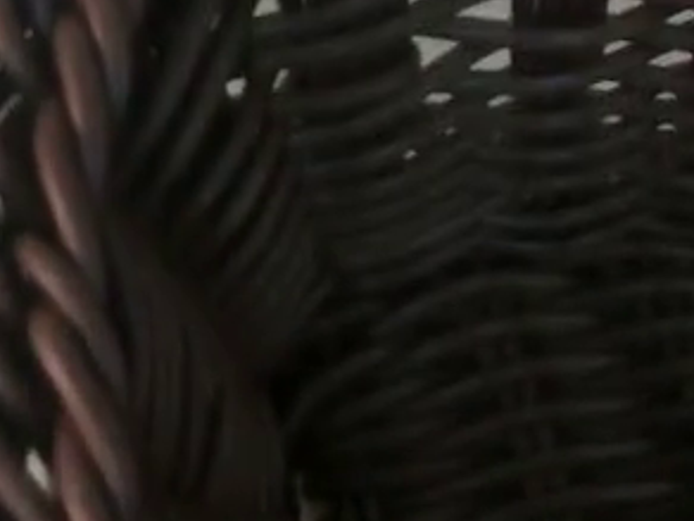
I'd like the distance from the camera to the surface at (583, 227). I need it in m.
0.184
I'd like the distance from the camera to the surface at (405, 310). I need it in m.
0.179
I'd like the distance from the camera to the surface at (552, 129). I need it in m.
0.170
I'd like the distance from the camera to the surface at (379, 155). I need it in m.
0.167
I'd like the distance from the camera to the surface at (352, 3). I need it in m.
0.147
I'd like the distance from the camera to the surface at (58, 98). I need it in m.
0.124
